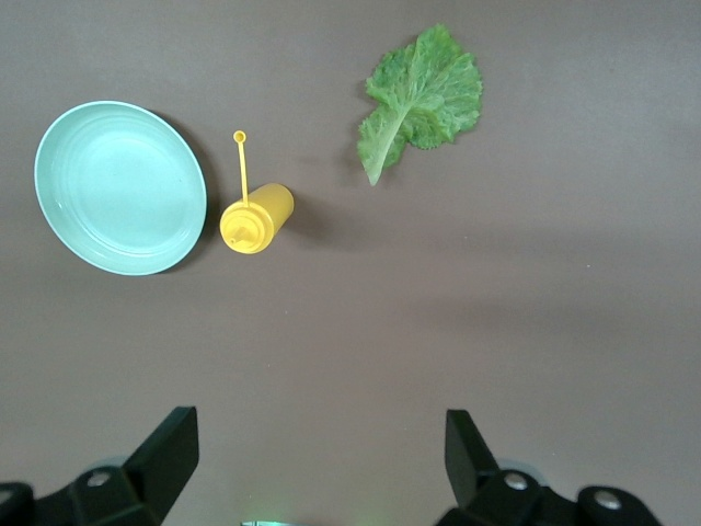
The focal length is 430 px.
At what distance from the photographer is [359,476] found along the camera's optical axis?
0.619m

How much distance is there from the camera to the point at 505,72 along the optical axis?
45.5 centimetres

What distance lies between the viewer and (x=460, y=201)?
0.497 m

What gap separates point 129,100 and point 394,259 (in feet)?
1.169

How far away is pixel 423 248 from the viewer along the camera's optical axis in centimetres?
51.5

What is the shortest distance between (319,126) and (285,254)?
0.517 feet

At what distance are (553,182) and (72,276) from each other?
0.607 metres

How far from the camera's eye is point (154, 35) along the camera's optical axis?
45.6 centimetres

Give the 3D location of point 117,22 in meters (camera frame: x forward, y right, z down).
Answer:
(0.454, -0.255, -0.262)

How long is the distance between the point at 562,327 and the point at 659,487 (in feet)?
1.004

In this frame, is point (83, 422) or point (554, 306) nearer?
point (554, 306)

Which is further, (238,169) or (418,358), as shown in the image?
(418,358)

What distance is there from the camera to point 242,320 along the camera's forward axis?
55.2cm

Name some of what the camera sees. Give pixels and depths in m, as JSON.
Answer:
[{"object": "plate", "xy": [118, 186], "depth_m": 0.501}, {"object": "bottle", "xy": [254, 217], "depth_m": 0.362}]

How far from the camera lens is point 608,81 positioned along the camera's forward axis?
45.4cm

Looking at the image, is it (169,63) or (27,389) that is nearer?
(169,63)

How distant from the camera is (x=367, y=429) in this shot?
59.5 cm

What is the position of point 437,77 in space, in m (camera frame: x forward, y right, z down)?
(0.447, 0.089, -0.199)
